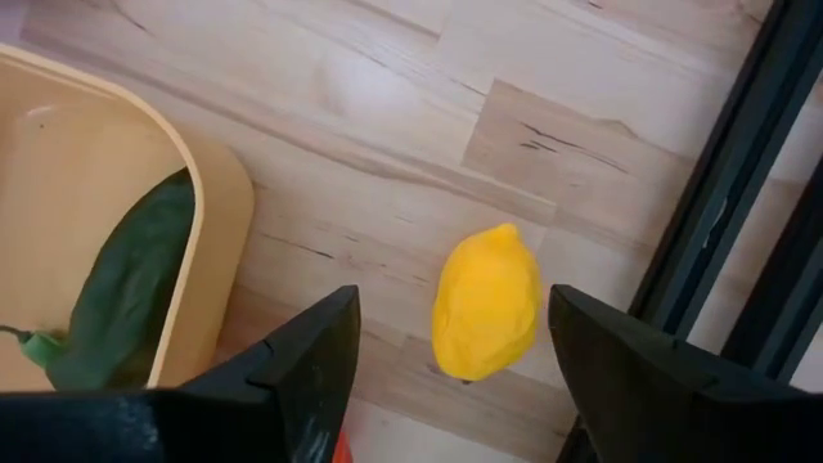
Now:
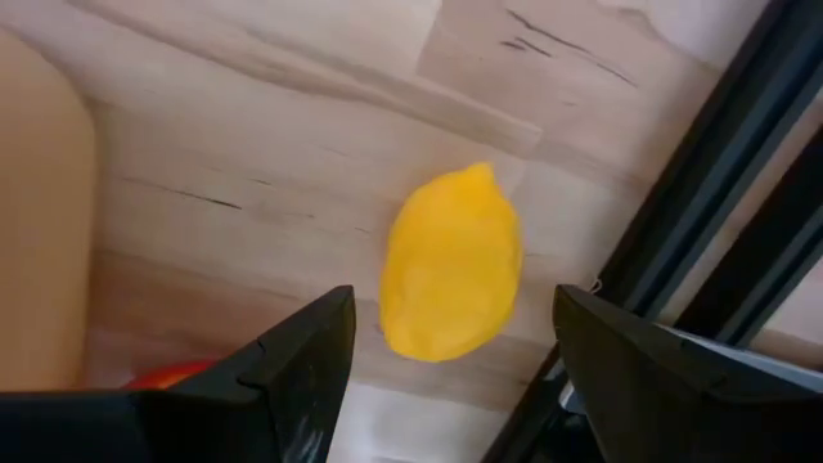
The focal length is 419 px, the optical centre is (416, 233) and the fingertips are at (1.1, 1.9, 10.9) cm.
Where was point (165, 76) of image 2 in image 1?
[301, 169]
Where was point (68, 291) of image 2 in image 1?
[213, 312]
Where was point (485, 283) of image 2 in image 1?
[513, 308]
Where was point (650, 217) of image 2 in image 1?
[655, 274]
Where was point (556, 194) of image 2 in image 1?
[574, 255]
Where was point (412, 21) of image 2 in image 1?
[456, 131]
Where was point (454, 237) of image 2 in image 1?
[487, 270]
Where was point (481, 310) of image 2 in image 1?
[508, 333]
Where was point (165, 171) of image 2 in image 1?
[288, 230]
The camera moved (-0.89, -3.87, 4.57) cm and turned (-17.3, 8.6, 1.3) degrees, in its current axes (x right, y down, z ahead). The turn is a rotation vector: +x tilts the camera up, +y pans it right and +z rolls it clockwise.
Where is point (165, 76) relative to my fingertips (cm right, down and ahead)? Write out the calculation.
Same point in image 1: (301, 169)
Lens distortion: small
With the camera's turn undone = (301, 169) rotated by (17.3, -8.6, -1.3) degrees = (210, 24)
Shift in y = 24 − 76 = -52 px
Pixels from centre = 24 − 233 = -209 px
Depth = (focal length × move down − pixels from centre × move ahead) ÷ shift = (419 × (-3.87) − (-209) × 4.57) ÷ (-52) = (-1621.53 − (-955.13)) ÷ (-52) = -666.4 ÷ (-52) = 12.8 cm
Right of the camera ≈ -7.8 cm
Down from the camera ≈ -4.9 cm
Offset = (right, down, depth) − fingertips = (-7.8, -4.9, 12.8) − (1.1, 1.9, 10.9) = (-8.9, -6.8, 1.9) cm
Between the fingers? no
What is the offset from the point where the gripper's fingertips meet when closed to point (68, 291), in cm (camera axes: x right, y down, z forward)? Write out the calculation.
Same point in image 1: (213, 312)
Lens distortion: small
With the camera's turn undone = (213, 312) rotated by (17.3, -8.6, -1.3) degrees = (132, 191)
Shift in y = 191 − 291 = -100 px
Pixels from centre = 191 − 233 = -42 px
Depth = (focal length × move down − pixels from centre × move ahead) ÷ shift = (419 × (-3.87) − (-42) × 4.57) ÷ (-100) = (-1621.53 − (-191.94)) ÷ (-100) = -1429.59 ÷ (-100) = 14.3 cm
Right of the camera ≈ -12.1 cm
Down from the camera ≈ 2.0 cm
Offset = (right, down, depth) − fingertips = (-12.1, 2.0, 14.3) − (1.1, 1.9, 10.9) = (-13.2, 0.1, 3.4) cm
Between the fingers? no
